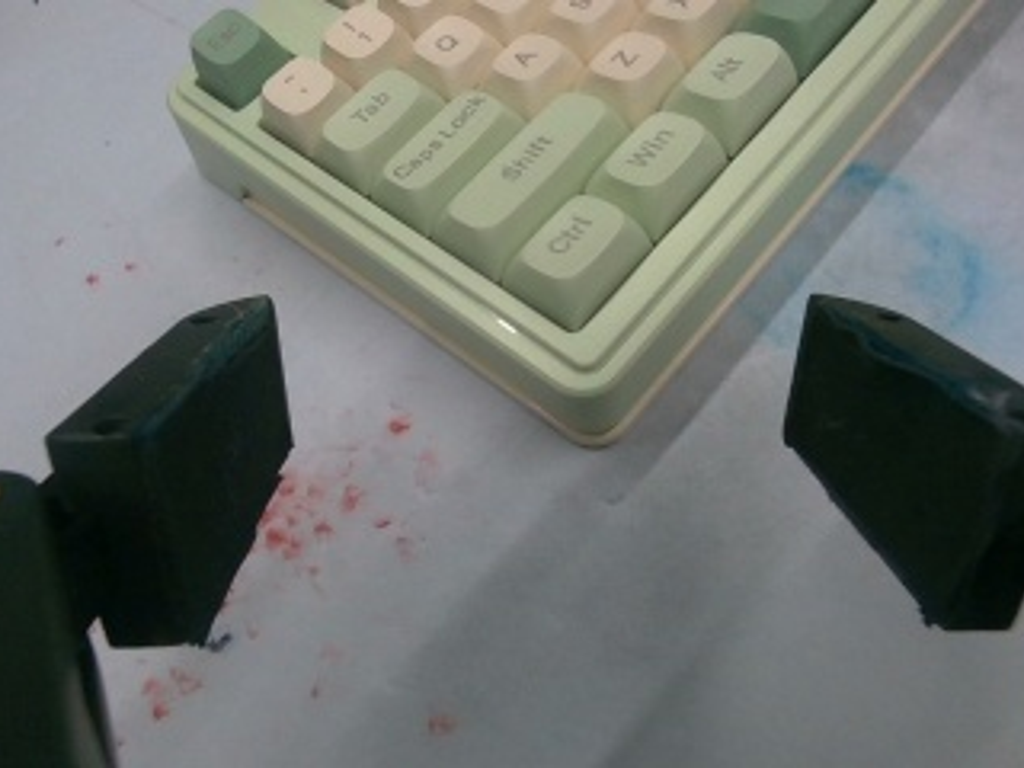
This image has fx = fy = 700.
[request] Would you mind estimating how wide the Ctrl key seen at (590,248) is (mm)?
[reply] about 22 millimeters
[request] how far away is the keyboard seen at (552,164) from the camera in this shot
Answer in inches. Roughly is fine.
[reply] about 5 inches
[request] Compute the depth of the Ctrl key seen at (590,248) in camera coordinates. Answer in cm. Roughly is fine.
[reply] about 12 centimeters
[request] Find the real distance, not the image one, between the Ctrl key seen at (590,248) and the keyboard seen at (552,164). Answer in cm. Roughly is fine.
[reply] about 2 centimeters
